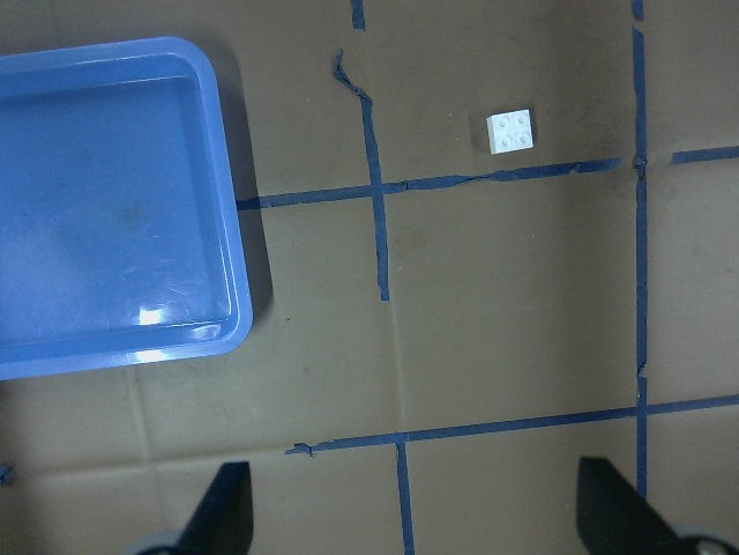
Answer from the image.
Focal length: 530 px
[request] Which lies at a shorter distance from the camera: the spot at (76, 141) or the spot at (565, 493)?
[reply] spot at (76, 141)
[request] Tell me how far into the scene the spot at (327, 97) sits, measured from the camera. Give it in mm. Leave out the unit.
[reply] 463
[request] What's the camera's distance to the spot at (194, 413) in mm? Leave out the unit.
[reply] 512
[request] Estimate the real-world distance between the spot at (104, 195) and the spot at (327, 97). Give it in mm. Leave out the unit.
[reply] 215
